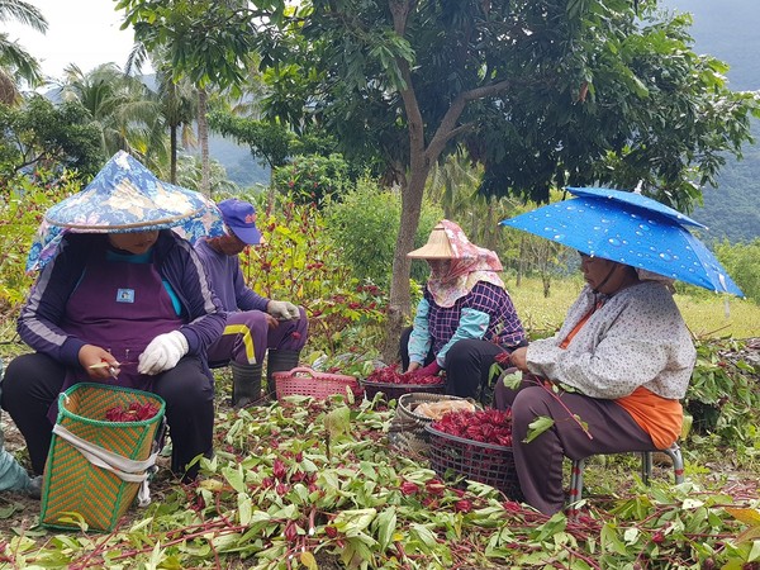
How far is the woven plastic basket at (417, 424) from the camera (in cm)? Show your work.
Edges: (396, 404), (474, 404)
Actual size ≈ 32.3 cm
Size in the image = 474 - 396 = 78 px
Focal length ≈ 670 px
Distance from the camera = focal length * actual size / size in the image = 670 * 32.3 / 78 = 277.4 cm
